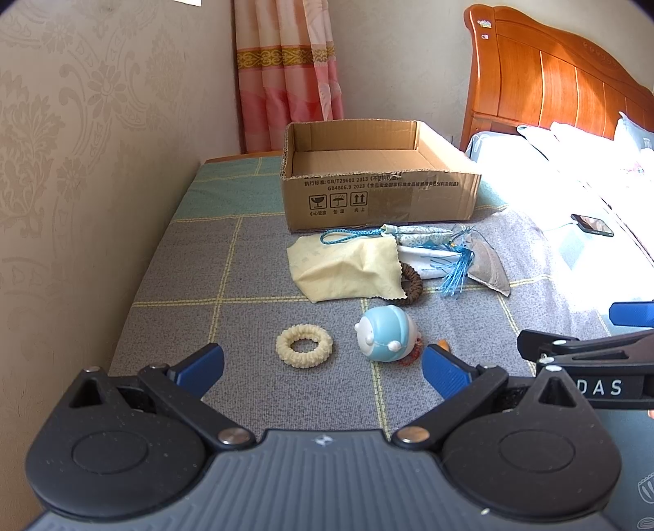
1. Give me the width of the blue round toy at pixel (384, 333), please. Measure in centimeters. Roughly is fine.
About 5 cm, judging by the image.
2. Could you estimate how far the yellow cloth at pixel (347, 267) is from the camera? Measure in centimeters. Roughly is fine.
Maybe 29 cm.
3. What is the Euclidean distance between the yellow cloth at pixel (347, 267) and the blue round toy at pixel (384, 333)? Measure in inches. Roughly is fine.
roughly 3 in
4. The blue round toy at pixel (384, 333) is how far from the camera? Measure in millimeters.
Its depth is about 220 mm.
